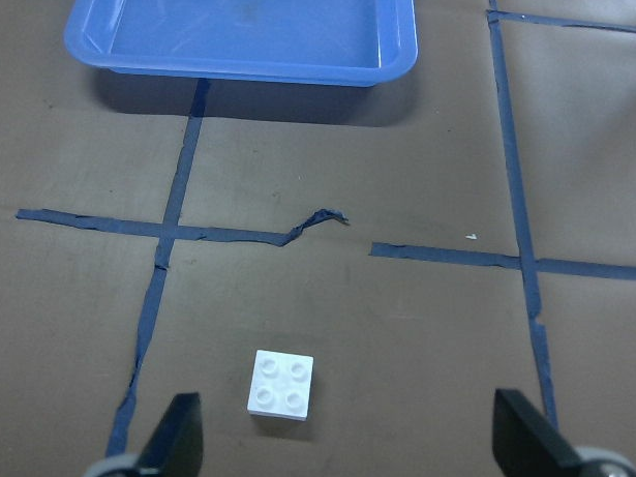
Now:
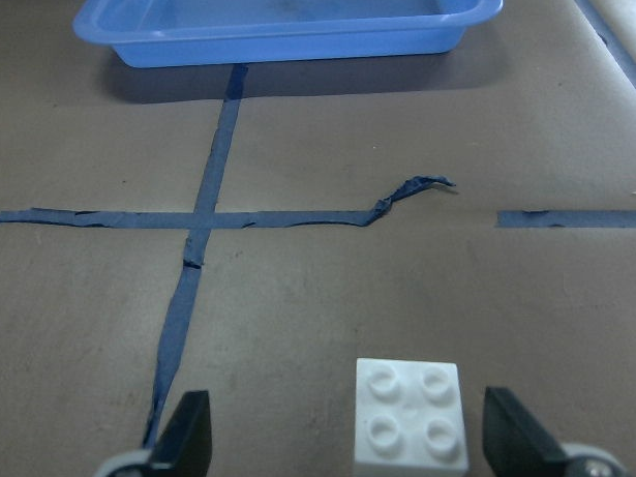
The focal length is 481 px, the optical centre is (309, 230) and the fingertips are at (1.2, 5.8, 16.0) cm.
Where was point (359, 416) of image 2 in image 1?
[253, 384]
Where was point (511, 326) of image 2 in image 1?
[360, 328]
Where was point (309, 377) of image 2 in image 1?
[231, 352]
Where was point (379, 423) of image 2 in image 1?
[262, 390]
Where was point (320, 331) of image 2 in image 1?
[241, 322]
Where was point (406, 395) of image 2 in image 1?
[281, 374]
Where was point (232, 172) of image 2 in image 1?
[192, 190]
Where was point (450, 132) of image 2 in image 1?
[356, 170]
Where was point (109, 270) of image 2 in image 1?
[103, 266]
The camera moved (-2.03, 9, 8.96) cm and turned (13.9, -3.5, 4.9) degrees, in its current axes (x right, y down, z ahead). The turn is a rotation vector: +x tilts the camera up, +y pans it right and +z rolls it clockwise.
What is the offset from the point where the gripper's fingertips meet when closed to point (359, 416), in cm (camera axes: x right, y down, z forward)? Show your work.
Same point in image 1: (253, 384)
Lens distortion: small
With the camera's turn undone = (253, 384) rotated by (-13.9, 3.5, -4.9) degrees = (298, 529)
Parallax in y = 529 - 416 = 113 px
Pixels from centre = 529 - 230 = 299 px
Depth = (focal length × move down - pixels from centre × move ahead) / parallax = (481 × 9 - 299 × 8.96) / 113 = (4329 - 2679.04) / 113 = 1649.96 / 113 = 14.6 cm
Right of the camera = (x - centre x) × depth / focal length = (359 - 309) × 14.6 / 481 = 1.5 cm
Down from the camera = (y - centre y) × depth / focal length = (416 - 230) × 14.6 / 481 = 5.6 cm
Offset = (right, down, depth) - fingertips = (1.5, 5.6, 14.6) - (1.2, 5.8, 16.0) = (0.3, -0.2, -1.4) cm
Between the fingers? yes
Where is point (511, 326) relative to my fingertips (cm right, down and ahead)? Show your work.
Same point in image 1: (360, 328)
Lens distortion: small
With the camera's turn undone = (360, 328) rotated by (-13.9, 3.5, -4.9) degrees = (410, 453)
Parallax in y = 453 - 326 = 127 px
Pixels from centre = 453 - 230 = 223 px
Depth = (focal length × move down - pixels from centre × move ahead) / parallax = (481 × 9 - 223 × 8.96) / 127 = (4329 - 1998.08) / 127 = 2330.92 / 127 = 18.4 cm
Right of the camera = (x - centre x) × depth / focal length = (511 - 309) × 18.4 / 481 = 7.7 cm
Down from the camera = (y - centre y) × depth / focal length = (326 - 230) × 18.4 / 481 = 3.7 cm
Offset = (right, down, depth) - fingertips = (7.7, 3.7, 18.4) - (1.2, 5.8, 16.0) = (6.5, -2.1, 2.4) cm
Between the fingers? no
